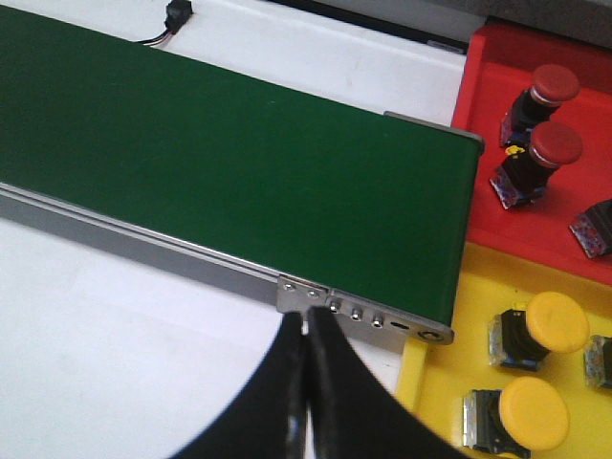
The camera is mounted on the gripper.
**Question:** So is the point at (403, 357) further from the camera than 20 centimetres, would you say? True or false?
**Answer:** True

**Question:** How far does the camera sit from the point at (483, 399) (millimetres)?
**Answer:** 300 millimetres

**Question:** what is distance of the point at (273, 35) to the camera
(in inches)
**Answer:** 19.5 inches

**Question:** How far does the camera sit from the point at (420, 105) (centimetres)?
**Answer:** 46.1 centimetres

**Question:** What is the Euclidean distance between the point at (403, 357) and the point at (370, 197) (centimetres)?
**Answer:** 11.0 centimetres

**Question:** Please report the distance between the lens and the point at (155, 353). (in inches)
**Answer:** 13.2 inches

